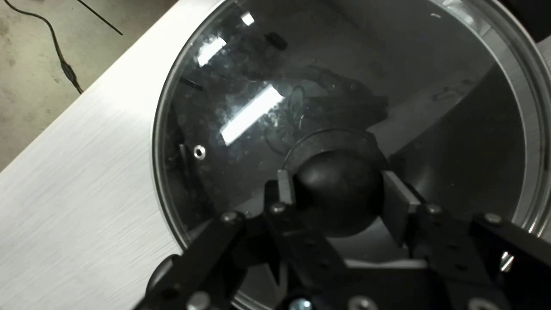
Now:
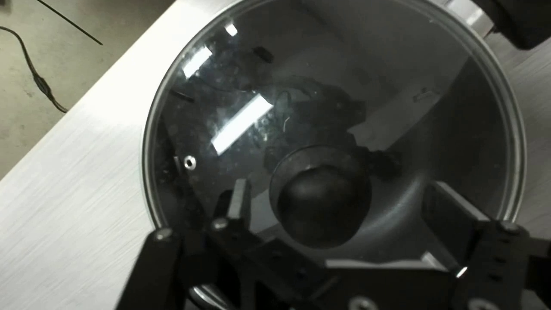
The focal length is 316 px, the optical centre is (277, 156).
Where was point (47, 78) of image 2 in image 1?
[73, 65]
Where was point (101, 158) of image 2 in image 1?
[108, 142]
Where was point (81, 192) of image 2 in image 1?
[88, 173]
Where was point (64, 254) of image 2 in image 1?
[70, 232]
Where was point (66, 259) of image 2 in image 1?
[71, 237]
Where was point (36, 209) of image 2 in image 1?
[46, 187]
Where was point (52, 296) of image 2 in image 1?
[57, 271]
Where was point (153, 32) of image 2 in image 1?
[162, 22]
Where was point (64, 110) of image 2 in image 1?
hidden
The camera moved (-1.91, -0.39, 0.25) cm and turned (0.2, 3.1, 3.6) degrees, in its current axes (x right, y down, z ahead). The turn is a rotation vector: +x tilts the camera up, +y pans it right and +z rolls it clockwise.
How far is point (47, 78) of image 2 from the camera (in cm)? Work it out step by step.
In image 1: (73, 65)
Lens distortion: small
Corrected for the turn = (73, 65) rotated by (-0.2, -3.1, -3.6) degrees = (43, 77)
Disparity in x = 43 - 47 = -4 px, too small to triangulate
Depth by eye ~ 125.6 cm
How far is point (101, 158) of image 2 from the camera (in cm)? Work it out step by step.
In image 1: (108, 142)
Lens distortion: small
Corrected for the turn = (108, 142) rotated by (-0.2, -3.1, -3.6) degrees = (85, 154)
Disparity in x = 85 - 101 = -16 px
Pixels from centre = 85 - 277 = -192 px
Depth = (focal length * move right - pixels from centre * move ahead) / disparity = (316 * (-1.91) - (-192) * 0.25) / (-16) = (-603.56 - (-48)) / (-16) = -555.56 / (-16) = 34.7 cm
